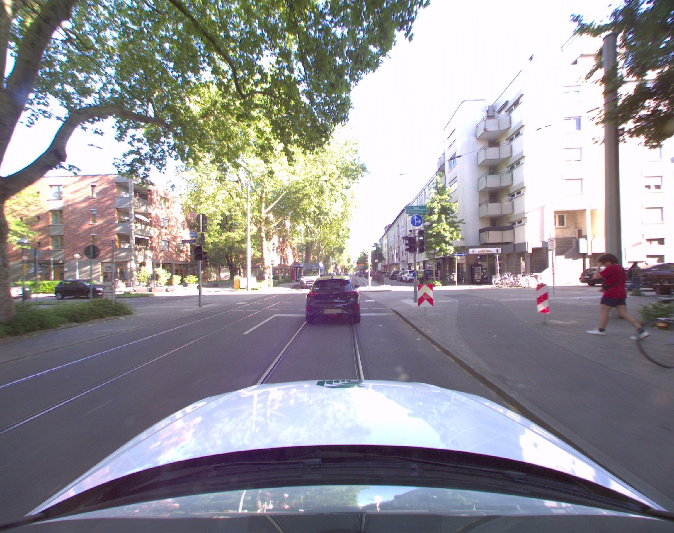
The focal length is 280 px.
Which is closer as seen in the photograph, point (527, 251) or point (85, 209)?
point (527, 251)

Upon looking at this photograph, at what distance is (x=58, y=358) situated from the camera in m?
5.60

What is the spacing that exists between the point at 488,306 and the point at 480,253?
21.7 metres

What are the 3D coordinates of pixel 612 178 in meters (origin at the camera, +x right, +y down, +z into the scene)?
(7.69, -2.41, 7.99)

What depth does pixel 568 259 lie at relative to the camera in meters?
25.1

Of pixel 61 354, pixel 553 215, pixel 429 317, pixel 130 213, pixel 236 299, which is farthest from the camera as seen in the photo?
pixel 130 213

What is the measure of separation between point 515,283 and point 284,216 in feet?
73.6

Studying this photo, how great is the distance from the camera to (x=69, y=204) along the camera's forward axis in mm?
33865

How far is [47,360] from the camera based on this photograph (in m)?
5.54

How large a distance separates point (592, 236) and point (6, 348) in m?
35.2

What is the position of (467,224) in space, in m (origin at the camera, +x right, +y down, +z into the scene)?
(13.54, -4.27, 29.66)

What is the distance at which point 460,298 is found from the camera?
46.3 ft

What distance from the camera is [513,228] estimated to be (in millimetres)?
26796

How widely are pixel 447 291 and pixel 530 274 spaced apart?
36.2 feet

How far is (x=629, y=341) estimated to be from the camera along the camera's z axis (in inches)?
211

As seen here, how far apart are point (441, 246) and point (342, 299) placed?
2091 cm

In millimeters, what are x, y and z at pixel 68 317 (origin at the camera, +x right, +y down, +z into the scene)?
(-8938, 1683, 9414)

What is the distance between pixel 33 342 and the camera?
7068mm

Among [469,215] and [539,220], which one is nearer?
[539,220]

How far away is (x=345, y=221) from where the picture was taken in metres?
54.8

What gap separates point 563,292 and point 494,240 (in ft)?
40.3

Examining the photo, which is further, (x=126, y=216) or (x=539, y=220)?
(x=126, y=216)

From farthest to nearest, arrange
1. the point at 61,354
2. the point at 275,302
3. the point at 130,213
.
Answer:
the point at 130,213 → the point at 275,302 → the point at 61,354
